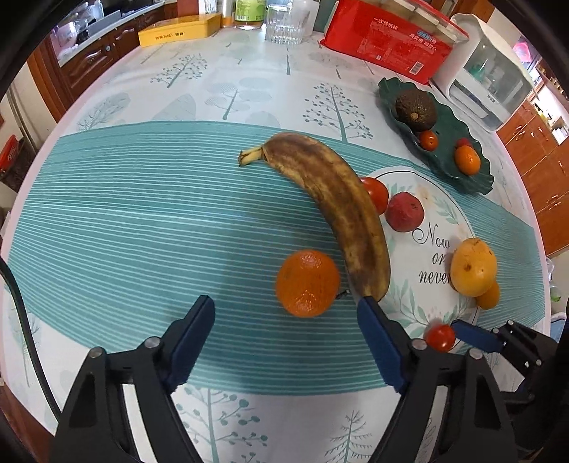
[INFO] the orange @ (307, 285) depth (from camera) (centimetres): 11.6
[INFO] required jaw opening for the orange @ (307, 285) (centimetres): 3.6
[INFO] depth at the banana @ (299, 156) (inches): 5.4
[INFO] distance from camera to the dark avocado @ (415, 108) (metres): 0.192
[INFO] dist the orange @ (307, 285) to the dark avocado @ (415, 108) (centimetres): 24.8
